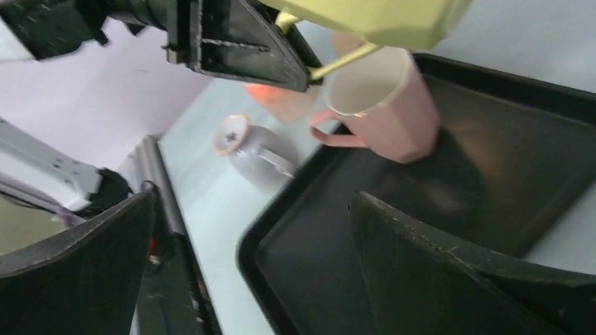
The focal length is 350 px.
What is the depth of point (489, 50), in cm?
37.8
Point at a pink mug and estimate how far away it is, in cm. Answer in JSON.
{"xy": [361, 100], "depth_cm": 35.2}
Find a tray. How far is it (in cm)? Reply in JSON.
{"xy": [508, 171], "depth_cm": 30.8}
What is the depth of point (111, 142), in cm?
87.7
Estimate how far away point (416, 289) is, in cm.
8.9
